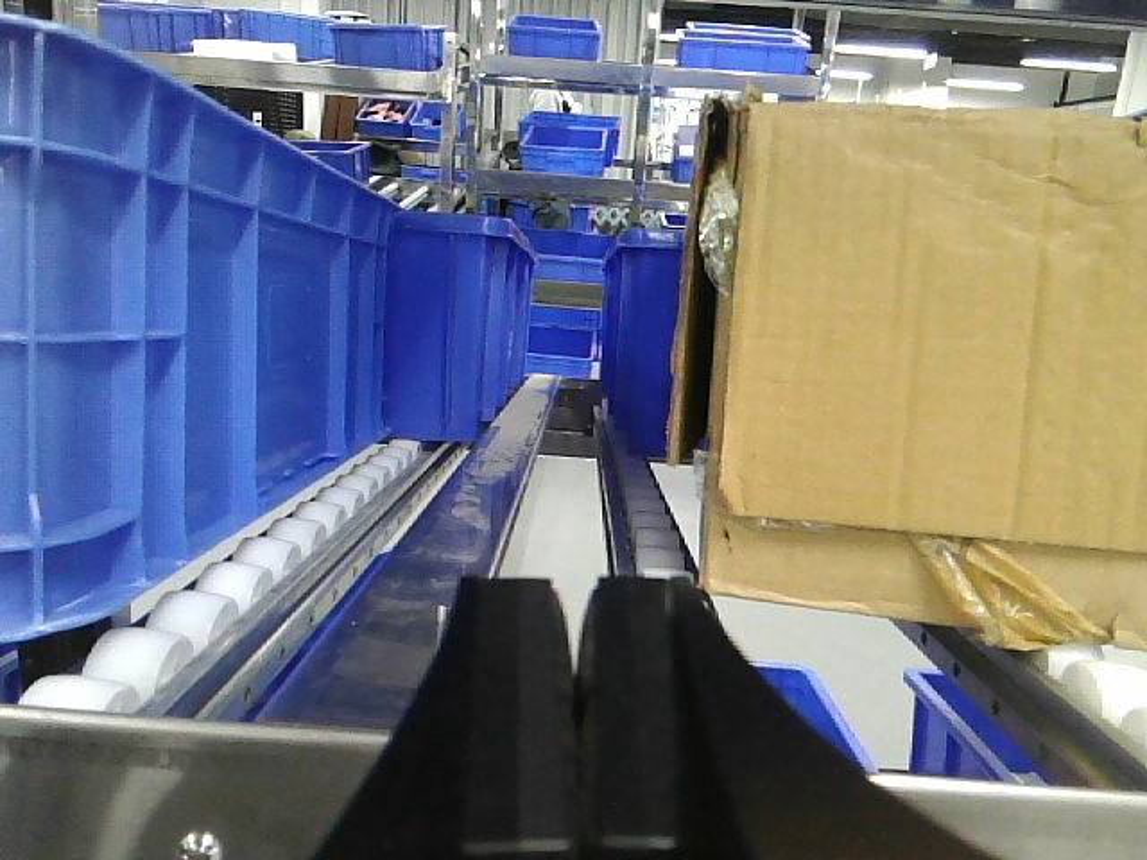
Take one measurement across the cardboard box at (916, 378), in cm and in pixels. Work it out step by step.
Physical size ~ 18.6 cm
Opposite edges: (902, 619), (932, 109)
Apparent size = sqrt((932 - 902)**2 + (619 - 109)**2) = 511 px
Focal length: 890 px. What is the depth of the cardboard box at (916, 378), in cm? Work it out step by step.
Distance = focal length * physical size / apparent size = 890 * 18.6 / 511 = 32.4 cm
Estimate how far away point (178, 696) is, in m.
0.288
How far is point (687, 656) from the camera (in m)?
0.090
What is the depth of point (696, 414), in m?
0.416
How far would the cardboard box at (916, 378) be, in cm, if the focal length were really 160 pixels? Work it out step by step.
Distance = focal length * physical size / apparent size = 160 * 18.6 / 511 = 5.8 cm
